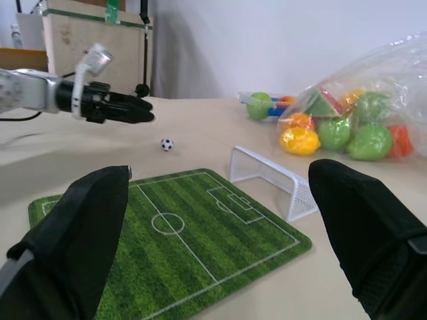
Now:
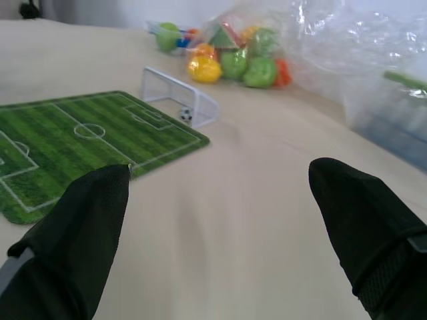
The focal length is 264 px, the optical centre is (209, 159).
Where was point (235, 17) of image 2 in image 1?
[337, 83]
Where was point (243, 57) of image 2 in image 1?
[347, 125]
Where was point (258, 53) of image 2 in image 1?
[365, 121]
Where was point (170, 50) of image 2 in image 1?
[261, 118]
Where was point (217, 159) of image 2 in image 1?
[324, 278]
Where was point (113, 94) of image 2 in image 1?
[199, 173]
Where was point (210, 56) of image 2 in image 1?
[306, 126]
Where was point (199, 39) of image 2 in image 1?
[294, 108]
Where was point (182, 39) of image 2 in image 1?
[274, 108]
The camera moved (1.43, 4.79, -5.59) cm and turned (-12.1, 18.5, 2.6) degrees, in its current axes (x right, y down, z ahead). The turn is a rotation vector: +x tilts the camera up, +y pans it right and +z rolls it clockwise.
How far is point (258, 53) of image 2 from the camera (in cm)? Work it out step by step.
Same point in image 1: (365, 121)
Lens distortion: small
Corrected for the turn = (365, 121) rotated by (12.1, -18.5, -2.6) degrees = (267, 65)
Parallax in y = 65 - 53 = 12 px
Pixels from centre = 65 - 159 = -94 px
Depth = (focal length * move down - pixels from centre * move ahead) / parallax = (264 * 4.79 - (-94) * (-5.59)) / 12 = (1264.56 - 525.46) / 12 = 739.1 / 12 = 61.6 cm
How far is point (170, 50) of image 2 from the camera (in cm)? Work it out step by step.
Same point in image 1: (261, 118)
Lens distortion: small
Corrected for the turn = (261, 118) rotated by (12.1, -18.5, -2.6) degrees = (172, 58)
Parallax in y = 58 - 50 = 8 px, too small to triangulate
Depth by eye: about 73.4 cm
